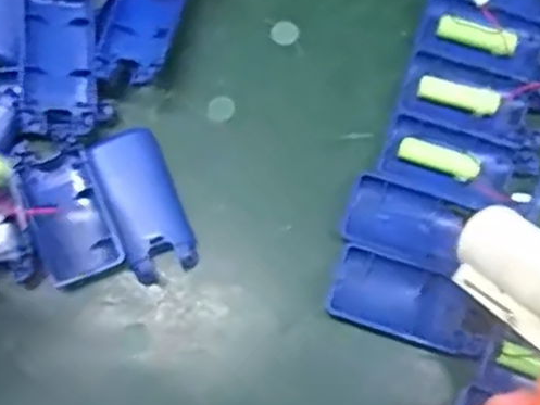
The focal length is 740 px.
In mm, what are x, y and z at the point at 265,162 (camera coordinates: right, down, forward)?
(-3, -26, 478)

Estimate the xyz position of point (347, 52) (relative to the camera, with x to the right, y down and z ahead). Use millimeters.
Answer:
(52, -100, 500)

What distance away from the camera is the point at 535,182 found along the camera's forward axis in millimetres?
464

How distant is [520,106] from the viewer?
0.479 metres

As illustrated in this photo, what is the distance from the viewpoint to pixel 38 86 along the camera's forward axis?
46.5 centimetres

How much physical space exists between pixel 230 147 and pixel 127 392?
167 mm

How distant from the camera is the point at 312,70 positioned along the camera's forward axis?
0.497 m

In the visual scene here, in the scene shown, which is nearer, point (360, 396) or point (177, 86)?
point (360, 396)

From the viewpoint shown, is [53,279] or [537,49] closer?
[53,279]

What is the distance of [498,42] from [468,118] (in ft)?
0.187

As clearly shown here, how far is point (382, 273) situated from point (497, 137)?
11.5 centimetres

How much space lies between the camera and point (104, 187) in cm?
45.2

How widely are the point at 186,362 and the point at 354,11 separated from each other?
10.21 inches

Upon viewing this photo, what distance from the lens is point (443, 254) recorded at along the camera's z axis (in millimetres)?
449

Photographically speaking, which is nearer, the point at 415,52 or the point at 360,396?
the point at 360,396

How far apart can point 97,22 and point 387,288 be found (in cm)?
24.9

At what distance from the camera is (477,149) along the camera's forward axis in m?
0.472

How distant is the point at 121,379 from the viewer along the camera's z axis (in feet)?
1.430

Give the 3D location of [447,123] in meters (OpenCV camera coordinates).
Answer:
(0.113, -0.050, 0.474)

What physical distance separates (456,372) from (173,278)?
0.602 feet

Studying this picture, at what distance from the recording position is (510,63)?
1.612 feet
